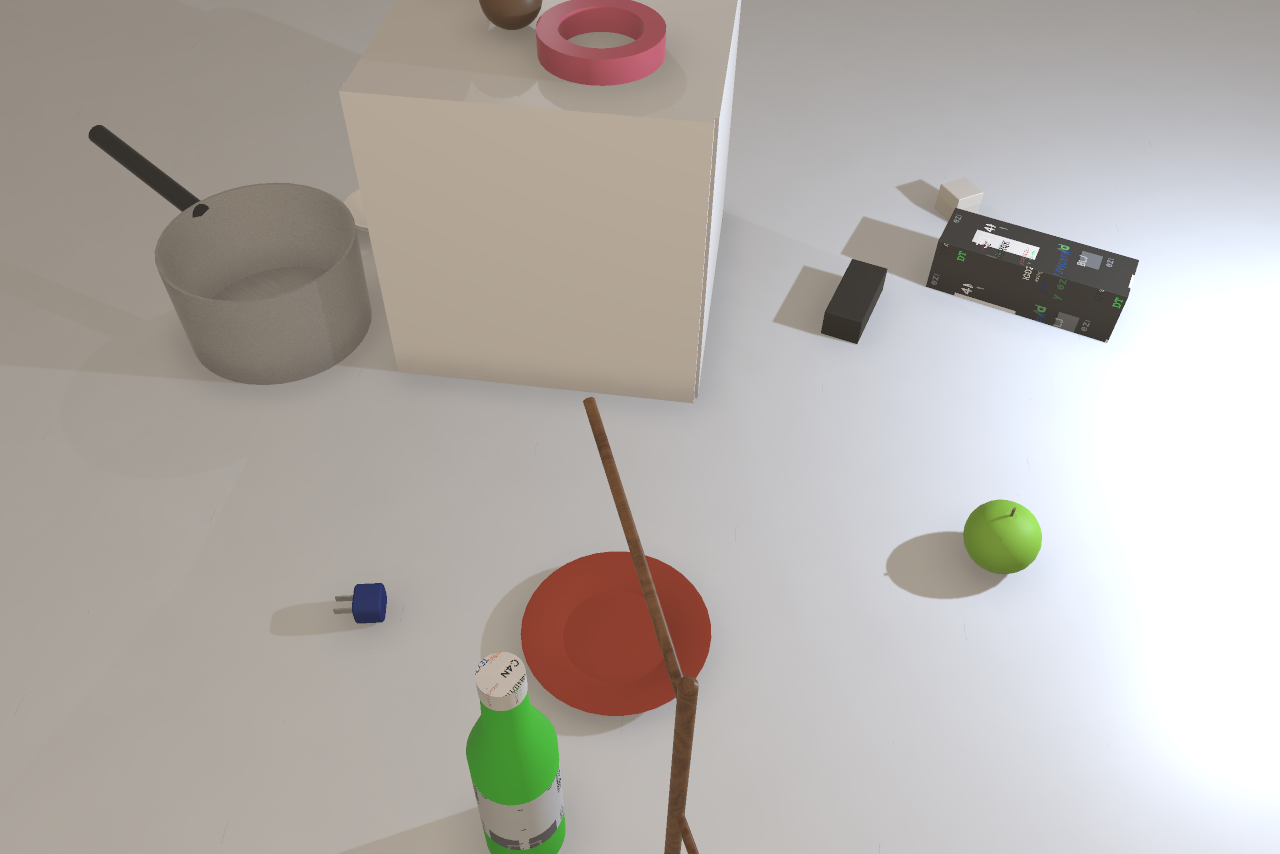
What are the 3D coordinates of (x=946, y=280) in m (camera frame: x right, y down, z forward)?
(0.350, -0.167, 1.218)

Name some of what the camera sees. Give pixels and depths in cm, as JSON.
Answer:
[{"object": "plate", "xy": [612, 634], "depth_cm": 91.1}]

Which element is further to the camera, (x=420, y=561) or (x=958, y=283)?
(x=958, y=283)

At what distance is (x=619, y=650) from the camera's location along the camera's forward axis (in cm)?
90.0

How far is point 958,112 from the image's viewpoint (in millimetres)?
1497

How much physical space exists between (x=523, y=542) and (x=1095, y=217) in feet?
2.78

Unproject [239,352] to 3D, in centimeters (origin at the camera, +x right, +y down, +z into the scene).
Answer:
(-40.5, -7.5, 107.8)

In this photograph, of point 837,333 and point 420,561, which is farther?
point 837,333

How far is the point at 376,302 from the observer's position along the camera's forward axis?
120.5cm

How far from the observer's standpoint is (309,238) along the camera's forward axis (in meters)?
1.21

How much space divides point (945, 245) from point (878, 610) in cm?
46.1

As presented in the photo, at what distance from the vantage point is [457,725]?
0.86m

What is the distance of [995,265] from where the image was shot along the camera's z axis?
1.18 m

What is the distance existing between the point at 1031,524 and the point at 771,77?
876mm

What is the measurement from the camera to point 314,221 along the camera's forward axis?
1188mm

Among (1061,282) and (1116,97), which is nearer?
(1061,282)

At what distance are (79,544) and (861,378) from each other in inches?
30.71

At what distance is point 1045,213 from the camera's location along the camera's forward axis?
1.34 meters
